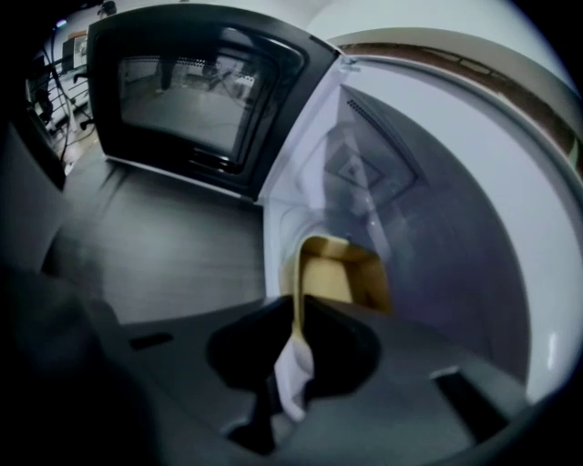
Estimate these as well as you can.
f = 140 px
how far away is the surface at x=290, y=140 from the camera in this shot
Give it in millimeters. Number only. 150
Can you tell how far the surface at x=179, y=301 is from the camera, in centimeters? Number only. 12.6
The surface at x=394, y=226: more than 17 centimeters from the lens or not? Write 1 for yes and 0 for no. 1
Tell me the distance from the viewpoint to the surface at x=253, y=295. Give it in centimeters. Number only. 17.7
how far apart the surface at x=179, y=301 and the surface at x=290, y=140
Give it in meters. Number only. 0.238
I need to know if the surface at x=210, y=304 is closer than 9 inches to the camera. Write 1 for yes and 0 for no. 1
